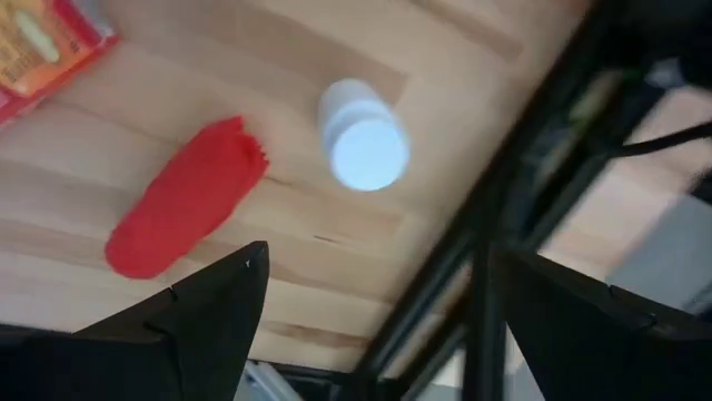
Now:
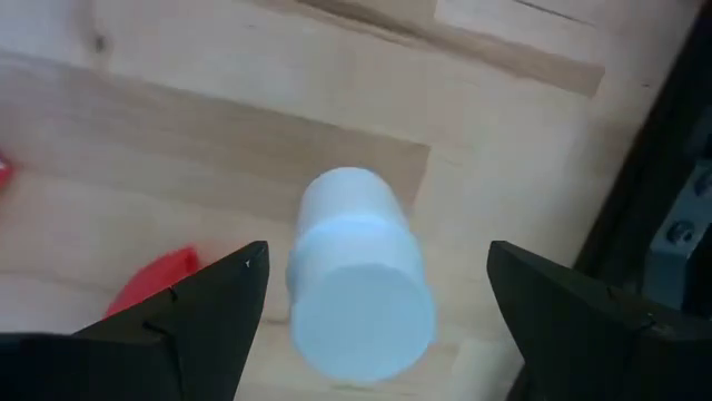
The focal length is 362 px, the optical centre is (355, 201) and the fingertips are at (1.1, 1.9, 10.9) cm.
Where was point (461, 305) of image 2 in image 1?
[409, 187]
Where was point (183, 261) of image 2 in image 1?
[234, 128]
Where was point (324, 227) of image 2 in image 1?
[349, 108]
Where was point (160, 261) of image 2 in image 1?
[217, 124]
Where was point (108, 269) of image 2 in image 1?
[173, 124]
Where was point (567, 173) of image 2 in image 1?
[488, 110]
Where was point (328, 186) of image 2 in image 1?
[347, 87]
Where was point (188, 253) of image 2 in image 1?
[238, 122]
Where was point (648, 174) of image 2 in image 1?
[533, 118]
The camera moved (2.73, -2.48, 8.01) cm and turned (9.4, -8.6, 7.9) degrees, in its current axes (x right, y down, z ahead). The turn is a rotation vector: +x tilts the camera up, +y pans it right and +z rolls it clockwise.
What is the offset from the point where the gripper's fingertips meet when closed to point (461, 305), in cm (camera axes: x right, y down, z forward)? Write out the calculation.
In image 1: (409, 187)
Lens distortion: small
Without the rotation = (409, 187) rotated by (-9.4, 8.6, -7.9) degrees = (468, 236)
Parallax in y = 236 - 305 = -69 px
Pixels from centre = 236 - 201 = 35 px
Depth = (focal length · move down - pixels from centre · move ahead) / parallax = (362 · (-2.48) - 35 · 8.01) / (-69) = (-897.76 - 280.35) / (-69) = -1178.11 / (-69) = 17.1 cm
Right of the camera = (x - centre x) · depth / focal length = (461 - 355) · 17.1 / 362 = 5.0 cm
Down from the camera = (y - centre y) · depth / focal length = (305 - 201) · 17.1 / 362 = 4.9 cm
From the fingertips = (right, down, depth) - fingertips = (5.0, 4.9, 17.1) - (1.1, 1.9, 10.9) = (3.9, 3.0, 6.2) cm
If I closed now, would that point be between the fingertips? no
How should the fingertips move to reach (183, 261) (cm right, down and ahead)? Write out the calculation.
In image 1: (234, 128)
Lens distortion: small
Without the rotation = (234, 128) rotated by (-9.4, 8.6, -7.9) degrees = (289, 203)
Parallax in x = 289 - 183 = 106 px
Pixels from centre = 289 - 355 = -66 px
Depth = (focal length · move right - pixels from centre · move ahead) / parallax = (362 · 2.73 - (-66) · 8.01) / 106 = (988.26 - (-528.66)) / 106 = 1516.92 / 106 = 14.3 cm
Right of the camera = (x - centre x) · depth / focal length = (183 - 355) · 14.3 / 362 = -6.8 cm
Down from the camera = (y - centre y) · depth / focal length = (261 - 201) · 14.3 / 362 = 2.4 cm
From the fingertips = (right, down, depth) - fingertips = (-6.8, 2.4, 14.3) - (1.1, 1.9, 10.9) = (-7.9, 0.5, 3.4) cm
If I closed now, would that point be between the fingertips? no
